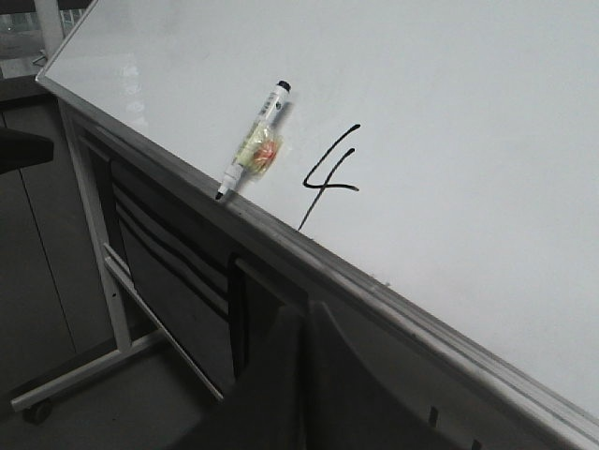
Question: distance camera the point at (212, 35)
Report lengths in metres. A rough figure will do. Number only.
Answer: 0.58

Question: i need the depth for the point at (504, 172)
Report lengths in metres. A rough figure will do. Number only.
Answer: 0.31

Question: Depth reading at the point at (57, 166) in metres? A rough figure will do. Number only.
Answer: 0.99

Question: Give me the range from the camera to the point at (17, 134). Report lengths in metres. A rough figure will do. Number only.
Answer: 0.43

Question: Tell me: the point at (246, 405) or the point at (505, 368), which is nearer the camera?
Answer: point at (246, 405)

Question: If I'm looking through this camera, how far away is the point at (461, 96) in metres? A rough figure will do. Number only.
Answer: 0.35

Question: Could you tell me how far apart the point at (505, 368) and the point at (212, 35) really are in metres? A rough figure will do. Number only.
Answer: 0.50

